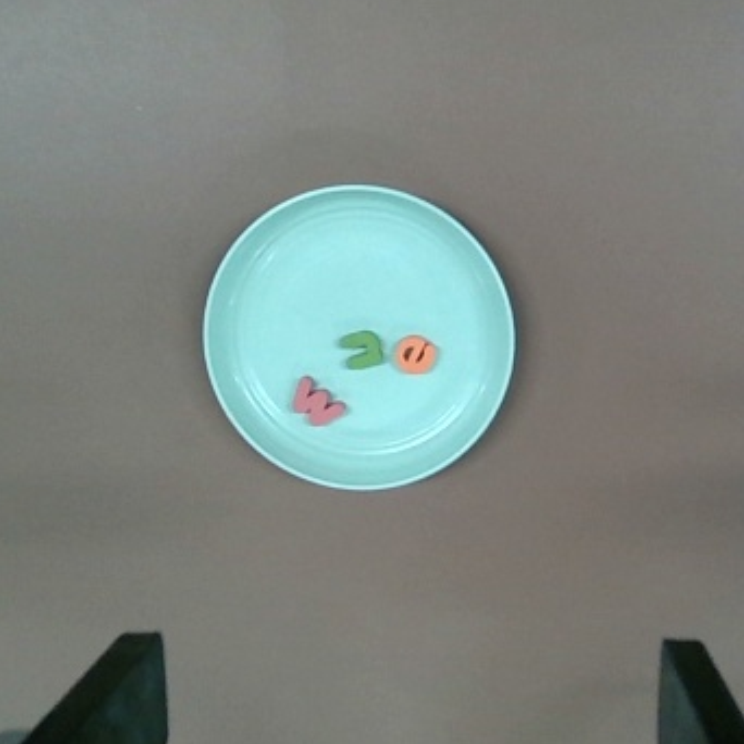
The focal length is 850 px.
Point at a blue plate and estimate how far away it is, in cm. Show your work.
Location: (346, 259)
Endpoints: (203, 337), (514, 337)
Apparent size = 514 - 203 = 311 px
Actual size: about 19.9 cm
Distance = focal length * actual size / apparent size = 850 * 19.9 / 311 = 54.4 cm
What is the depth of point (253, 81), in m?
0.528
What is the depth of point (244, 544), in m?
0.592
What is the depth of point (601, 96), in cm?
52.9
